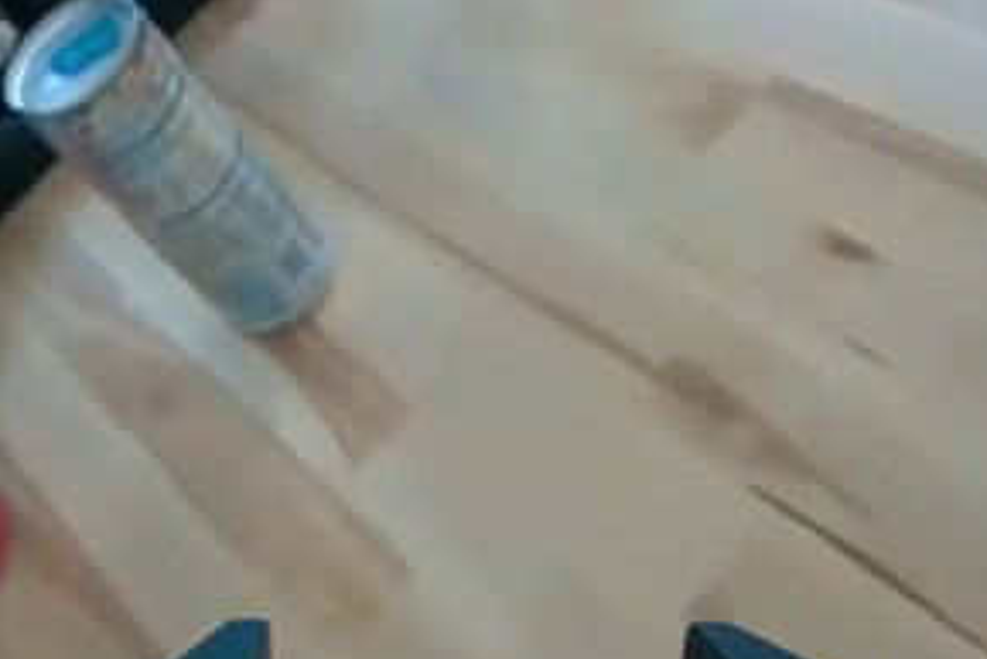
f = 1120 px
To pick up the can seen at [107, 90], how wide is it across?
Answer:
50 millimetres
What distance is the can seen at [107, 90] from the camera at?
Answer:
347 millimetres
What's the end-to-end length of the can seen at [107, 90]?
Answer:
142 millimetres
